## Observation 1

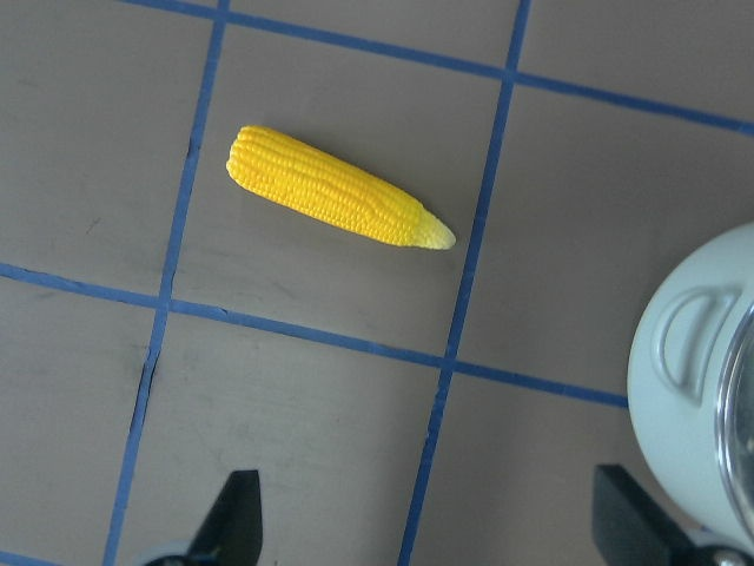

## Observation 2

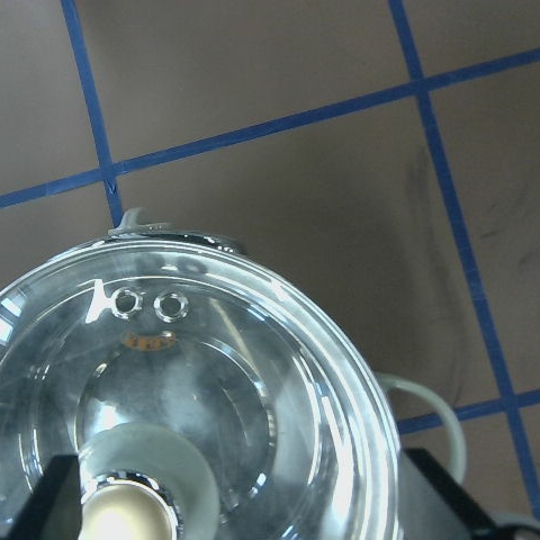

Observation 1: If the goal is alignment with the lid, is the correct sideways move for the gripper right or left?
Right
